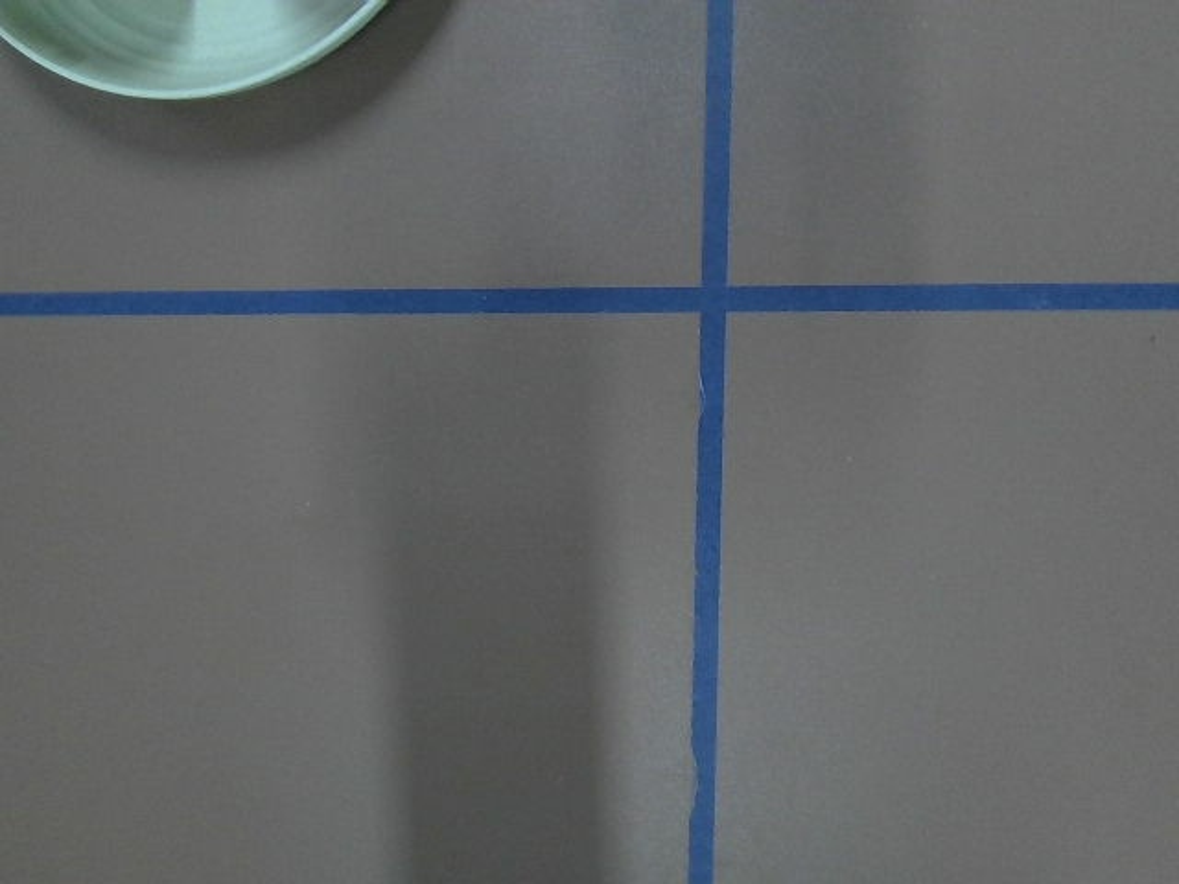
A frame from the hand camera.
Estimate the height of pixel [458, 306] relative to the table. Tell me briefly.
Its height is 0 mm.
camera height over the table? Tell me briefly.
The camera is at 342 mm.
